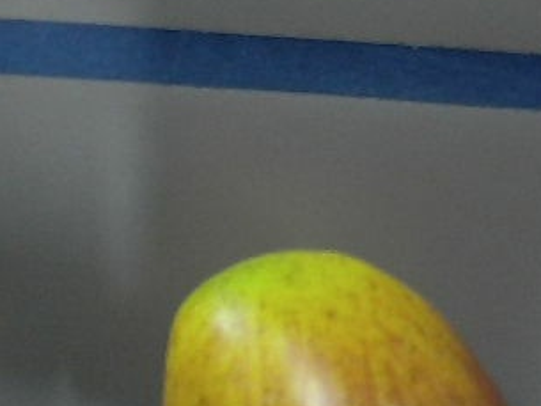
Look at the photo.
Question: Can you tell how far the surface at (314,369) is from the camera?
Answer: 130 millimetres

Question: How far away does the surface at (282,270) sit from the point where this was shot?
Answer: 145 millimetres

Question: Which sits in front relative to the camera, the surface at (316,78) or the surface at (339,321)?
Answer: The surface at (339,321)

